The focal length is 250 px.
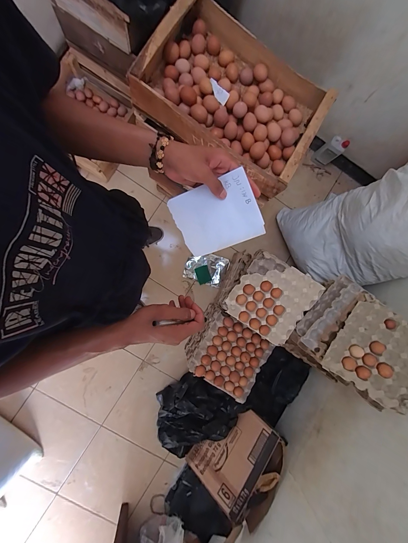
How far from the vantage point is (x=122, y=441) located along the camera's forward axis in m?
1.35

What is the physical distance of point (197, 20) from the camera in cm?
72.2

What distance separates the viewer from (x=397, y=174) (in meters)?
0.89

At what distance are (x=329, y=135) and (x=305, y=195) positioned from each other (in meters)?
0.33

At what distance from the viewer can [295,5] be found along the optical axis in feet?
3.08

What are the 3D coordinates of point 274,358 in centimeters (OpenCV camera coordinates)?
(39.7, 49.1, 139.1)

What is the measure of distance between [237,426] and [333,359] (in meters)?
0.66

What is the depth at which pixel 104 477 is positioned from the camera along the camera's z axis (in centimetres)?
133.8

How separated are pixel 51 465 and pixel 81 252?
1.59 meters

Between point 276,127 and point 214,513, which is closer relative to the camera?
point 276,127

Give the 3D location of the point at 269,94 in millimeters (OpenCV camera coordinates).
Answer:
(211, -572, 798)

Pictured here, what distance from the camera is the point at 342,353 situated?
0.85 m

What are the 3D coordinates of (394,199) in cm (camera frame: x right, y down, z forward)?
(68.6, -26.1, 88.7)

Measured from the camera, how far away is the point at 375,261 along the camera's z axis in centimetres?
105.7

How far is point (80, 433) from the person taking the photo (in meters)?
1.35

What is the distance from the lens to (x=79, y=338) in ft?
1.23

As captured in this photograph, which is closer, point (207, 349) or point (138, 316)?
point (138, 316)

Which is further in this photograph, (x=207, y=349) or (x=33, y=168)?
(x=207, y=349)

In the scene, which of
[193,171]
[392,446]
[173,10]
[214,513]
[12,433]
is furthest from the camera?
[214,513]

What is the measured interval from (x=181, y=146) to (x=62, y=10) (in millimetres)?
1234

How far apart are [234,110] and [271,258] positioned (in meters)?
0.54

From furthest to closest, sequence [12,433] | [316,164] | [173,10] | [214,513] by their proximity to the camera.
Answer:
[316,164] > [214,513] > [12,433] > [173,10]

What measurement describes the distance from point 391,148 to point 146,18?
48.50 inches
